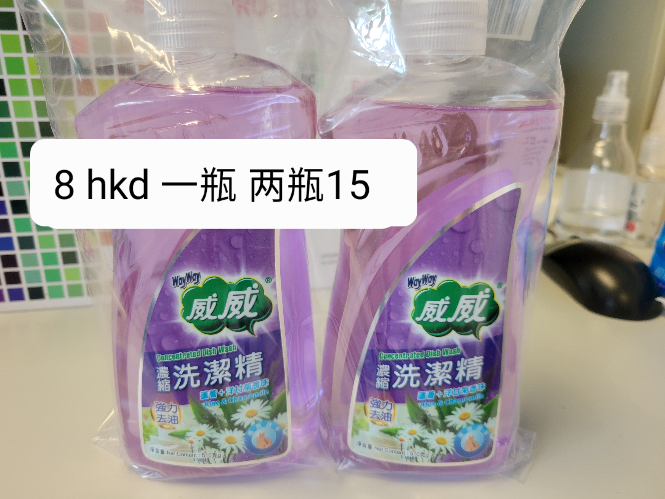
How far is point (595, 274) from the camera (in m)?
0.380
